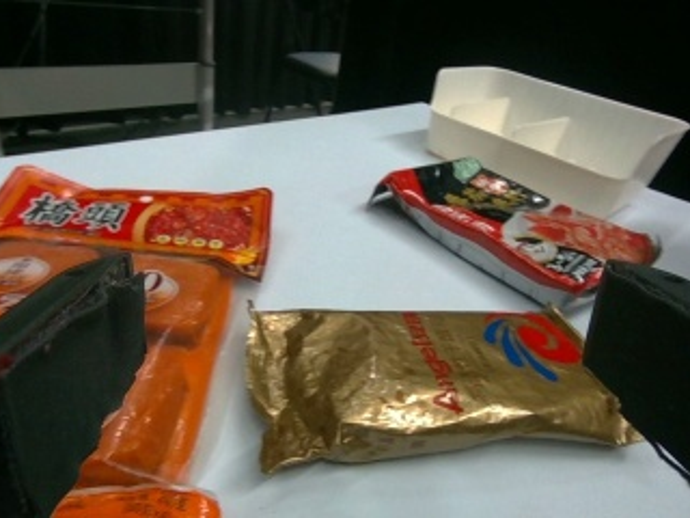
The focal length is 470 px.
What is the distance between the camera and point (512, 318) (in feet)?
0.88

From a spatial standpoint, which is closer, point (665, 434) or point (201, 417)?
point (665, 434)

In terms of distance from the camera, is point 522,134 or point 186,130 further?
point 186,130

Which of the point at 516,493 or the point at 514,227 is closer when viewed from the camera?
the point at 516,493

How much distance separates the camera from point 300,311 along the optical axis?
246 millimetres

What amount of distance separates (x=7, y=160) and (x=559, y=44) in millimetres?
974

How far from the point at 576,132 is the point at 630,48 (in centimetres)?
38.1

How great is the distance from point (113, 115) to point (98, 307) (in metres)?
2.36

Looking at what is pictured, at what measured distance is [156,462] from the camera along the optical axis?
0.17m

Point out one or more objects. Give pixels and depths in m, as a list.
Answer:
- gold packet [428,380]: 0.211 m

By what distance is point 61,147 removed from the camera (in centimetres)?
181.4

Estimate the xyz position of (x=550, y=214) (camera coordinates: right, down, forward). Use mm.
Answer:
(166, -36, 389)

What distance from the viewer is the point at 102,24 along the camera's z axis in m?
1.70

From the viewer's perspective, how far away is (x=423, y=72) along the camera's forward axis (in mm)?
1374

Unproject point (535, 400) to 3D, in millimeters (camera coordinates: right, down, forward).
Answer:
(86, 64, 216)

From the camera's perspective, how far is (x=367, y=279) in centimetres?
32.0

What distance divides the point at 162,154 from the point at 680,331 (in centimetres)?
44.4

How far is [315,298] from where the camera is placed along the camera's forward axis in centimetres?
29.1
